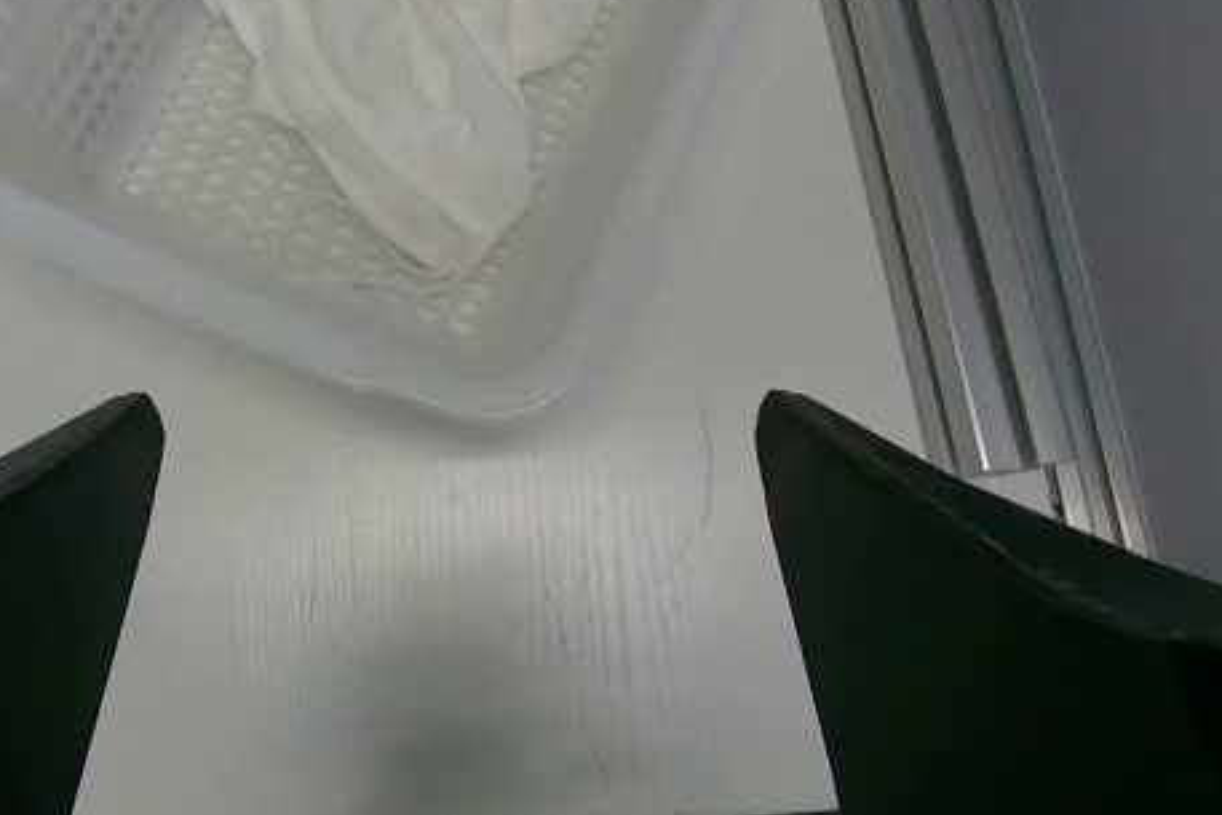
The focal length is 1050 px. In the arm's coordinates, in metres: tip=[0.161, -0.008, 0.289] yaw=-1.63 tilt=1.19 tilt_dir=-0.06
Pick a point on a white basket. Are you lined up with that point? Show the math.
White basket: pixel (65, 92)
Going straight down, the gripper lands at: (459, 550)
Offset right in the picture ≈ -0.160 m
Offset up in the picture ≈ 0.178 m
Picture right, in the arm's axes = (cos(yaw), sin(yaw)) = (cos(-1.63), sin(-1.63)) = (-0.059, -0.998)
Picture up, in the arm's axes = (-sin(yaw), cos(yaw)) = (0.998, -0.059)
Move = offset right × picture right + offset up × picture up = -0.160 × (-0.059, -0.998) + 0.178 × (0.998, -0.059) = (0.187, 0.149) m
New position = tip + move = (0.161, -0.008) + (0.187, 0.149) = (0.348, 0.141) m
Length of the move = √(0.187² + 0.149²) = 0.239 m
Lined up (within 0.02 m)? 0.239 ≥ 0.02, so no
